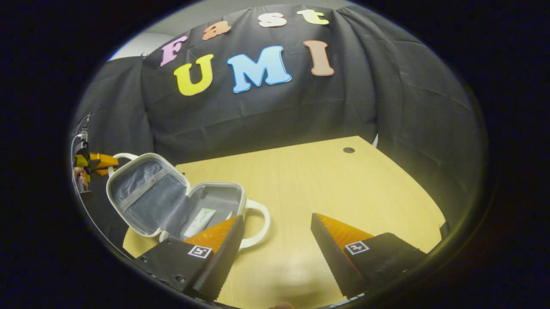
What's the 3D distance the point at [171, 89] to the point at [220, 210]? Report lengths in centimetres.
96.4

Does the point at [318, 74] sit beyond the 45cm mark from the camera? Reply YES or NO.
YES.

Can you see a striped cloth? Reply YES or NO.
NO.

Check whether the camera can see a suitcase. Reply YES or NO.
YES.

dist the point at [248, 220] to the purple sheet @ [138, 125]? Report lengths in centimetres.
Purple sheet not found.

